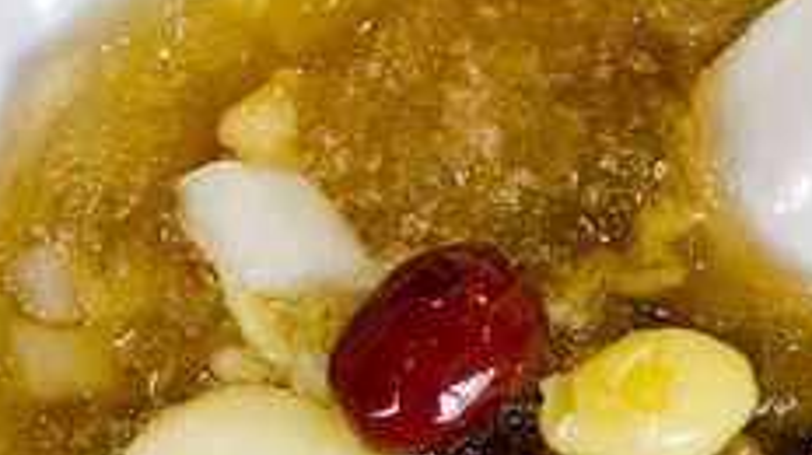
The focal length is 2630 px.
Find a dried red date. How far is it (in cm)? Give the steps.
Location: (439, 351)
Edges: (351, 425), (519, 274)
Span in the image = √((519 - 351)² + (425 - 274)²) = 226 px
Physical span ≈ 2.3 cm
Distance = focal length · physical span / span in the image = 2630 · 2.3 / 226 = 26.8 cm
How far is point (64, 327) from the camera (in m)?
0.287
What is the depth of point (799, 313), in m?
0.292
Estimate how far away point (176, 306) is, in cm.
28.8
